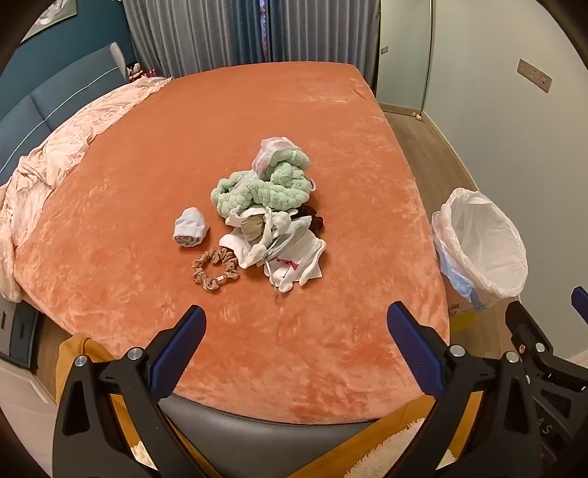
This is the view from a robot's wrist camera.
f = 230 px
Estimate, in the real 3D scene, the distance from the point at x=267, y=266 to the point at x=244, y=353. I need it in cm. Around 12.6 cm.
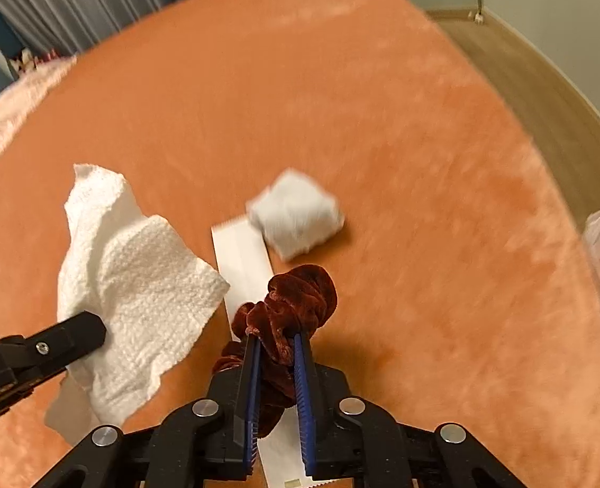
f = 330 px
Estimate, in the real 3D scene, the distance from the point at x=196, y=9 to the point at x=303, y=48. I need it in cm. Around 72.8 cm.
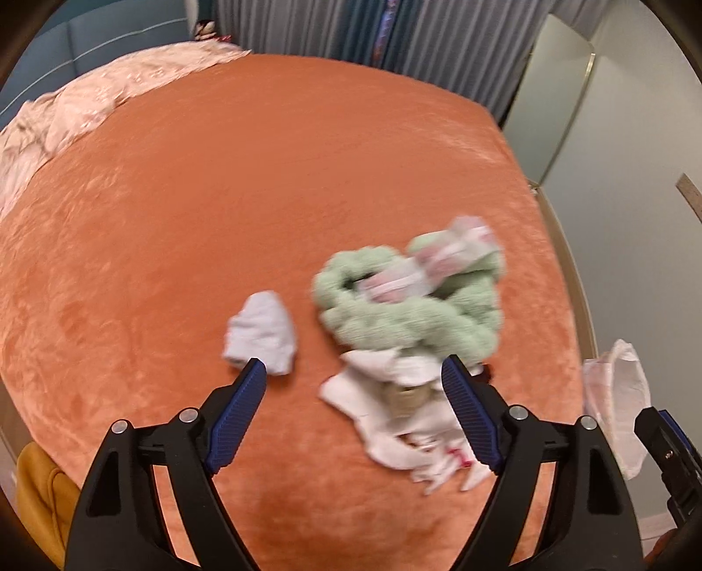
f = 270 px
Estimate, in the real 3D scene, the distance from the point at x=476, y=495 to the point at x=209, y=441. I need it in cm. Around 25.8 cm.
